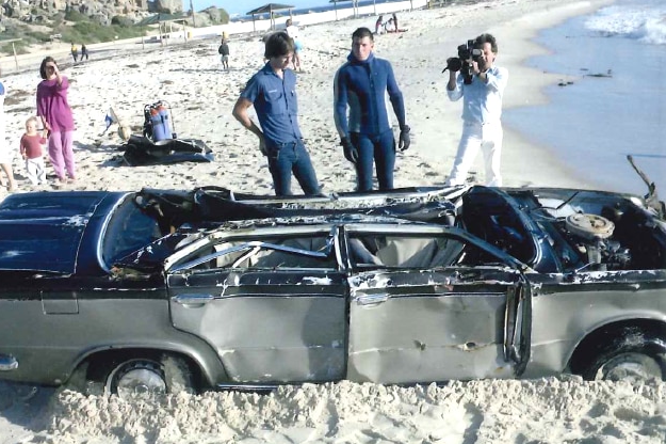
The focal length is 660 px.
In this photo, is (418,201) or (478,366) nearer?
(478,366)

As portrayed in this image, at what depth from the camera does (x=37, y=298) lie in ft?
12.3

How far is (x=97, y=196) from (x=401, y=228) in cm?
224

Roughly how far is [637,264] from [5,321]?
383 cm

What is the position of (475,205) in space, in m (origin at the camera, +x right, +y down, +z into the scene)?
(1.03, -0.12, 4.76)

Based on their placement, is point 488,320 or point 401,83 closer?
point 488,320

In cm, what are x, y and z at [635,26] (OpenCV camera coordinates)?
(1224, -791, 2673)

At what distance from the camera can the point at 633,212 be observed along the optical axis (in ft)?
15.3

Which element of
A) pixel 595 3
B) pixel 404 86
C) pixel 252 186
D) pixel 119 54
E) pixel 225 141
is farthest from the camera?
pixel 595 3

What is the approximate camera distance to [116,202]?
15.2 ft

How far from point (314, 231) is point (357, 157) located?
7.90ft

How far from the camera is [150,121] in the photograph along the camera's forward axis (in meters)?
10.2

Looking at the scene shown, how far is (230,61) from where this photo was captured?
22373 millimetres

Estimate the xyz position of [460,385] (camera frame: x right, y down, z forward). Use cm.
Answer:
(77, 98, 395)

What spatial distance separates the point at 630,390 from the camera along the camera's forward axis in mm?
3870

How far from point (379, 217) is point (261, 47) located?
23506 millimetres

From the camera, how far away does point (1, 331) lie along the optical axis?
12.5 ft

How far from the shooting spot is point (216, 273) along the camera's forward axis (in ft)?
12.3

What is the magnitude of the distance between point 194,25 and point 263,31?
25.5m

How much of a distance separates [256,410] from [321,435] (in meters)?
0.45

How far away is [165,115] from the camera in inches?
406

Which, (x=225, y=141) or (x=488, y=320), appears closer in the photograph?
(x=488, y=320)

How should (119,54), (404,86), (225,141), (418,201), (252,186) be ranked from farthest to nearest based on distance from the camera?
(119,54) > (404,86) > (225,141) > (252,186) > (418,201)
